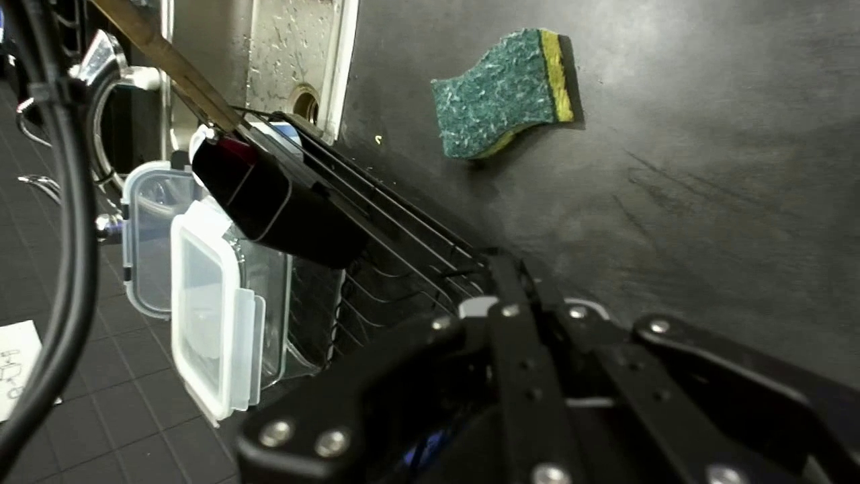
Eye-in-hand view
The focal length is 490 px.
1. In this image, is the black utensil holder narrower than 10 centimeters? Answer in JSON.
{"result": true}
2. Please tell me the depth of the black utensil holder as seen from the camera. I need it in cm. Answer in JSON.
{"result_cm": 38}
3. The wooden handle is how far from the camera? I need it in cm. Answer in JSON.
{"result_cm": 29}
